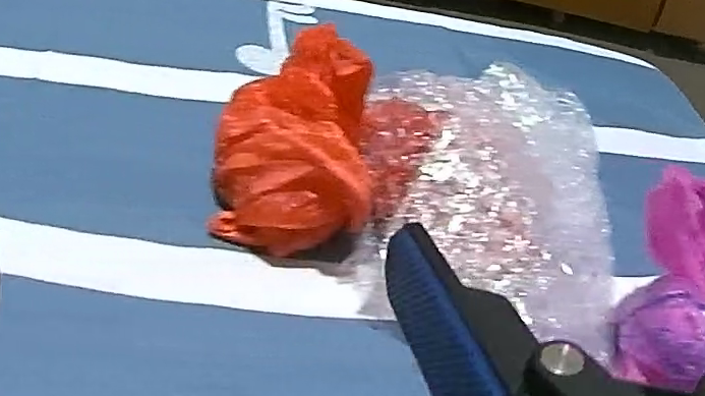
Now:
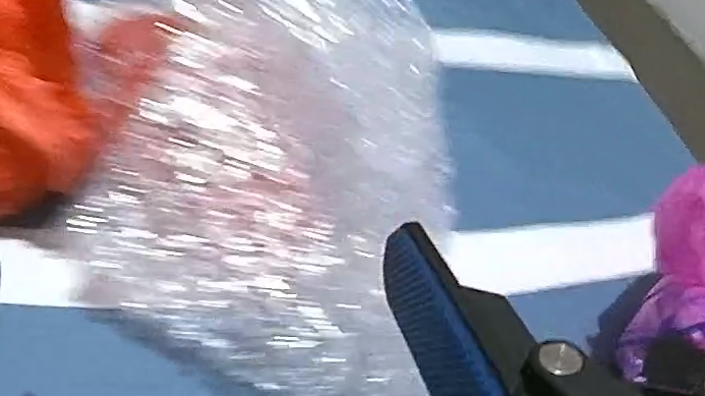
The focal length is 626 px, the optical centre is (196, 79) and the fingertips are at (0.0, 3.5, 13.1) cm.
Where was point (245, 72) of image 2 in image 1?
[491, 147]
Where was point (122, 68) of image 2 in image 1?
[396, 139]
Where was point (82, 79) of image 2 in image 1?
[372, 146]
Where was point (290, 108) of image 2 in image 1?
[517, 173]
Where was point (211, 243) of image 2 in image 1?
[474, 268]
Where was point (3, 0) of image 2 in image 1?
[314, 81]
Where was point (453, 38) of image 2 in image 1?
[604, 129]
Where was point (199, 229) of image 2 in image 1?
[466, 258]
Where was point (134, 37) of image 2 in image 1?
[408, 116]
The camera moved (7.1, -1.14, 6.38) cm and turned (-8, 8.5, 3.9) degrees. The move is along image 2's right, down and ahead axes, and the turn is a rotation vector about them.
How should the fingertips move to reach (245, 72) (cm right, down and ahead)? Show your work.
Match in image 1: (491, 147)
Lens distortion: too large to triangulate
Depth ≈ 18.5 cm
Right of the camera = (x − centre x) × depth ÷ focal length = (245 − 196) × 18.5 ÷ 626 = 1.4 cm
Down from the camera = (y − centre y) × depth ÷ focal length = (72 − 79) × 18.5 ÷ 626 = -0.2 cm
Offset = (right, down, depth) − fingertips = (1.4, -0.2, 18.5) − (0.0, 3.5, 13.1) = (1.4, -3.7, 5.4) cm
Between the fingers? no
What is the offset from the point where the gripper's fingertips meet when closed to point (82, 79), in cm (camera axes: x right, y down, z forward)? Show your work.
Match in image 1: (372, 146)
Lens distortion: small
Corrected for the turn = (372, 146) rotated by (8, -8.5, -3.9) degrees = (276, 49)
Parallax in x = 276 − 82 = 194 px
Pixels from centre = 276 − 196 = 80 px
Depth = (focal length × move right − pixels from centre × move ahead) ÷ parallax = (626 × 7.1 − 80 × 6.38) ÷ 194 = (4444.6 − 510.4) ÷ 194 = 3934.2 ÷ 194 = 20.3 cm
Right of the camera = (x − centre x) × depth ÷ focal length = (82 − 196) × 20.3 ÷ 626 = -3.7 cm
Down from the camera = (y − centre y) × depth ÷ focal length = (79 − 79) × 20.3 ÷ 626 = 0.0 cm
Offset = (right, down, depth) − fingertips = (-3.7, 0.0, 20.3) − (0.0, 3.5, 13.1) = (-3.7, -3.5, 7.2) cm
Between the fingers? no
